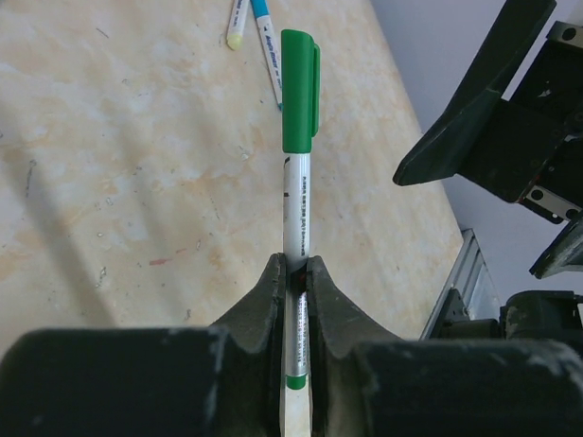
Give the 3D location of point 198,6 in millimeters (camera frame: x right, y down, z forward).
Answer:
(-73, -167, 289)

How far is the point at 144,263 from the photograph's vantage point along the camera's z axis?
0.20m

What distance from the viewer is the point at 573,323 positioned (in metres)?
0.37

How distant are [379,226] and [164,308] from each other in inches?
11.16

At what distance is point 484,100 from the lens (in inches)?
7.50

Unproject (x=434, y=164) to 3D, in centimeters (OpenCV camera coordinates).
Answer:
(7.7, -2.9, 19.6)

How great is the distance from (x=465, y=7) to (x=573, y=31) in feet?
1.59

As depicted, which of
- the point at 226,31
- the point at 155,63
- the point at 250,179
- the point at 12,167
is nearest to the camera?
the point at 12,167

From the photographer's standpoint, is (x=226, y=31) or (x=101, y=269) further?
(x=226, y=31)

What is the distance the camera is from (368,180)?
0.44m

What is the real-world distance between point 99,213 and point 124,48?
109 millimetres

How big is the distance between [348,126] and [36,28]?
1.033ft

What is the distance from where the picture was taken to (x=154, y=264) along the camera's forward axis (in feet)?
0.69

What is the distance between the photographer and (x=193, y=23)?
281 millimetres

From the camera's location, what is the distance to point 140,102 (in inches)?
8.98

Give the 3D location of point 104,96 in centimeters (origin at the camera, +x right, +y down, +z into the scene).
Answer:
(-10.7, -7.0, 21.1)

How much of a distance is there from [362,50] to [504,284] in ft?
1.70

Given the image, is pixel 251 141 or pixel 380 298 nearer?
pixel 251 141

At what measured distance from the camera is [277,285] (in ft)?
0.35

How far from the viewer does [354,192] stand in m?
0.41

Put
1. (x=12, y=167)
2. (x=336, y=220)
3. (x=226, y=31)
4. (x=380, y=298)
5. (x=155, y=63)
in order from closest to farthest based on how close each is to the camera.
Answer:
(x=12, y=167)
(x=155, y=63)
(x=226, y=31)
(x=336, y=220)
(x=380, y=298)

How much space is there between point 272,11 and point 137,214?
0.27 meters

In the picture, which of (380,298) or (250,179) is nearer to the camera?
(250,179)
